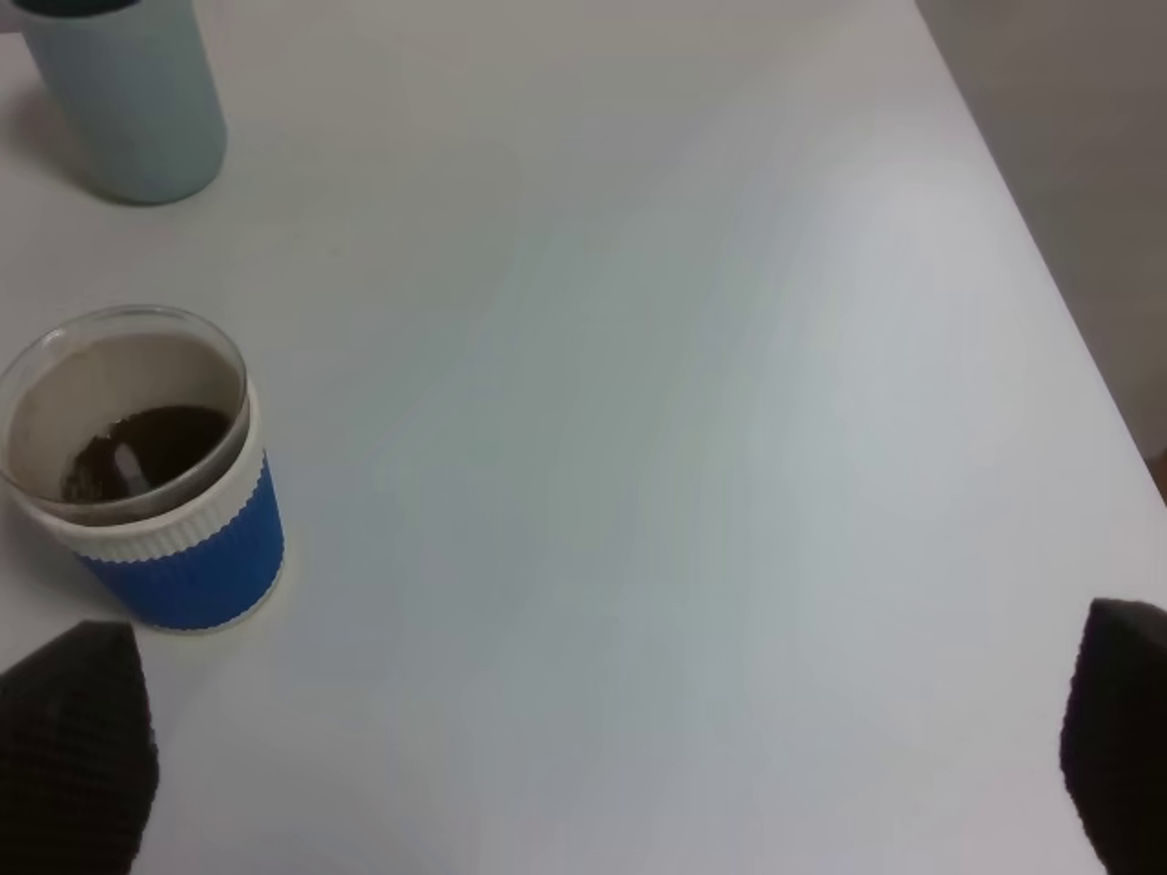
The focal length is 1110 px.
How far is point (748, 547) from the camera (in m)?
0.410
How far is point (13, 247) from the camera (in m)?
0.479
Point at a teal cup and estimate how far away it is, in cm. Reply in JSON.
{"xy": [123, 64], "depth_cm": 44.2}
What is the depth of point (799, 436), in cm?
44.6
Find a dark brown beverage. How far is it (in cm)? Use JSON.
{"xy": [152, 447], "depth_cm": 33.6}
